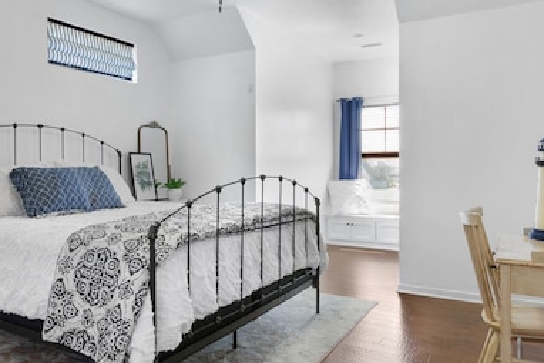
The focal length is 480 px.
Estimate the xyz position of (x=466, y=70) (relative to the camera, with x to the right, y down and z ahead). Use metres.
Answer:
(1.62, -0.95, 4.32)

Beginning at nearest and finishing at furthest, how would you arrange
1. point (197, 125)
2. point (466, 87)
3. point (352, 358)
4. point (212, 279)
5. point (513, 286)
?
point (513, 286) < point (212, 279) < point (352, 358) < point (466, 87) < point (197, 125)

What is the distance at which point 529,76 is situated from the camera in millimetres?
4138

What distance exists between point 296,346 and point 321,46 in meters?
4.43

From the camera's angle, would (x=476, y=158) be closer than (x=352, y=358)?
No

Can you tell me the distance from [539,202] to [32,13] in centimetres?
382

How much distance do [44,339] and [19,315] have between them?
322 millimetres

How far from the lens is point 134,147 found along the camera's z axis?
5026mm

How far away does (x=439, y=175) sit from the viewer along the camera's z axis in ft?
14.6

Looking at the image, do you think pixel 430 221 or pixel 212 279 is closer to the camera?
pixel 212 279

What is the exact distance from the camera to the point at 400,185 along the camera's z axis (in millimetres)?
4595

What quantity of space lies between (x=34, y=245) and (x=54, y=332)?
1.55ft

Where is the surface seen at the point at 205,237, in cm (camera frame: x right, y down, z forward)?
(-34, 28, 238)

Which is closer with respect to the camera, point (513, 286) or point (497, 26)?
point (513, 286)

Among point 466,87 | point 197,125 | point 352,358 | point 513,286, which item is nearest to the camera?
point 513,286

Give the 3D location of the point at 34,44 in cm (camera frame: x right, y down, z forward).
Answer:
(-203, -117, 379)

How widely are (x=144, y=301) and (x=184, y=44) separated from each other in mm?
4019

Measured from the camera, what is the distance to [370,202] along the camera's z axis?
734 centimetres

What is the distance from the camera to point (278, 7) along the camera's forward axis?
480cm

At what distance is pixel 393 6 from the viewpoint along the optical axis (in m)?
4.95

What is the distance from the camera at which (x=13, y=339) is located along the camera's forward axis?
2.91m

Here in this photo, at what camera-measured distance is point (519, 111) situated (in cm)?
419

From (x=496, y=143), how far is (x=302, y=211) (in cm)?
181
